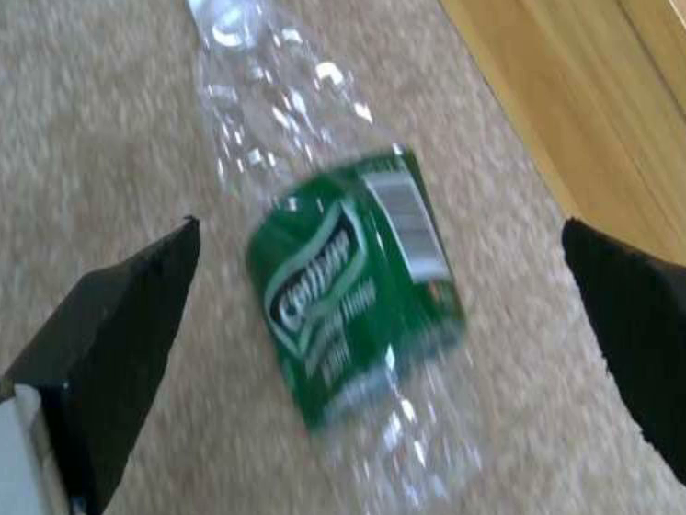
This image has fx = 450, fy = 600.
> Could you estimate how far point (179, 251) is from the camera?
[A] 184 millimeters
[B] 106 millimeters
B
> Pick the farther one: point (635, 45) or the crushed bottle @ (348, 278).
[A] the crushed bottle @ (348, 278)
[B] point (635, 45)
B
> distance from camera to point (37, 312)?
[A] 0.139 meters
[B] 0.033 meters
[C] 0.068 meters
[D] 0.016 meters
A
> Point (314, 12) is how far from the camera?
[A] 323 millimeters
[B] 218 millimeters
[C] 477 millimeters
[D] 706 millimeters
B
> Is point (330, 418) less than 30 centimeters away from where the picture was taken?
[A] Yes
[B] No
A
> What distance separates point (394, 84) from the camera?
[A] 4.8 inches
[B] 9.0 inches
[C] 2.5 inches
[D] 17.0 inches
B
